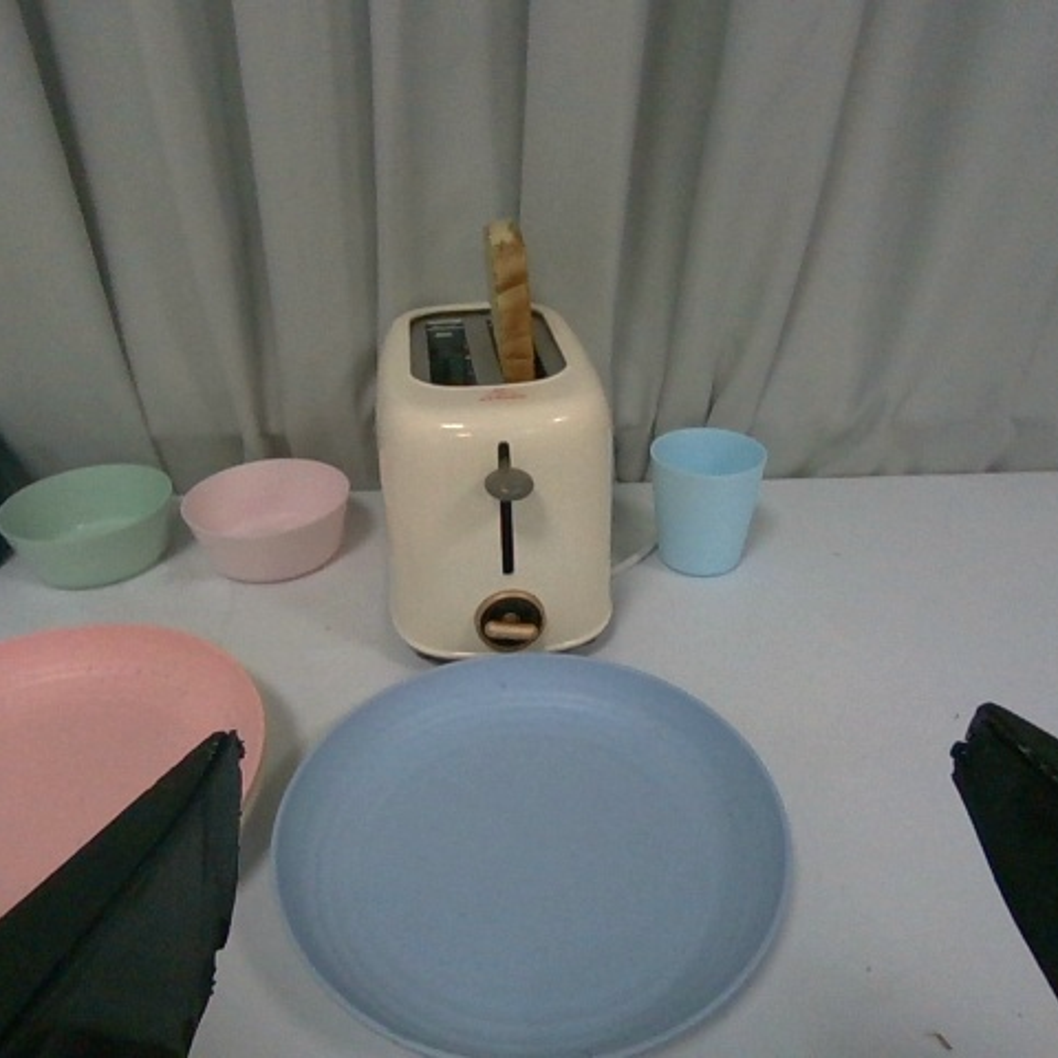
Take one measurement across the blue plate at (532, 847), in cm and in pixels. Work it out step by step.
Physical span ≈ 22.0 cm
Opposite edges: (274, 856), (787, 856)
Apparent span = 787 - 274 = 513 px
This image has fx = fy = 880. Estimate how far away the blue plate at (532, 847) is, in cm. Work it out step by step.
Distance = focal length * physical span / apparent span = 880 * 22.0 / 513 = 37.7 cm
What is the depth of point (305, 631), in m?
0.563
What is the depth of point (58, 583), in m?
0.607
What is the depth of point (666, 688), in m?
0.458
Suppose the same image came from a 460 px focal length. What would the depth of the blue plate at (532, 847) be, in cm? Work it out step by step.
Distance = focal length * physical span / apparent span = 460 * 22.0 / 513 = 19.7 cm
